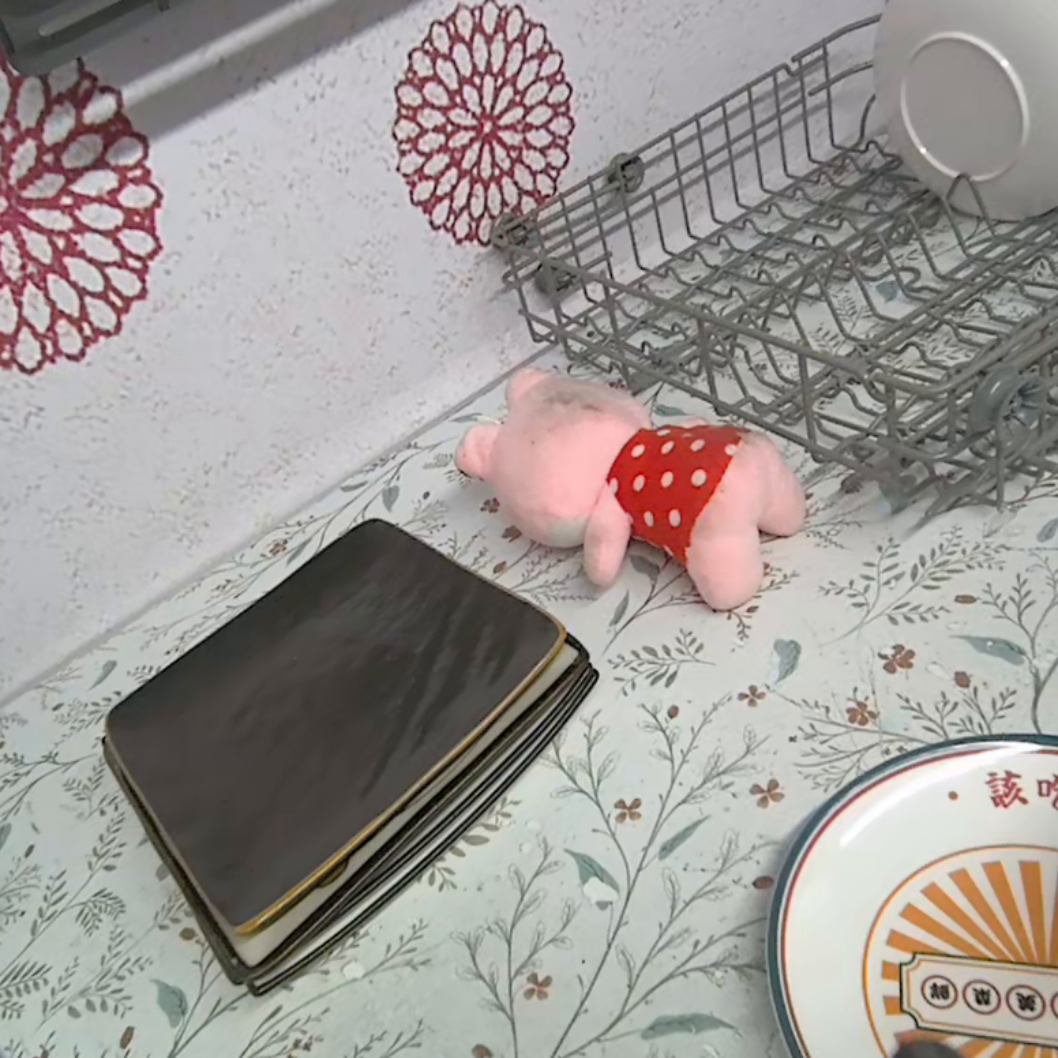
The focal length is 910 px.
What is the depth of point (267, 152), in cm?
67.5
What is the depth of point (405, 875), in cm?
42.0
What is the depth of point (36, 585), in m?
0.71
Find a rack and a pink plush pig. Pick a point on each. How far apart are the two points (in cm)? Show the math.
Rack: at (750, 269), depth ~ 76.4 cm
Pink plush pig: at (586, 473), depth ~ 52.8 cm
Gap across the image ~ 25.1 cm
Depth gap = 76.4 - 52.8 = 23.6 cm
Distance = sqrt(gap across the image**2 + depth gap**2) = sqrt(25.1**2 + 23.6**2) = 34.5 cm
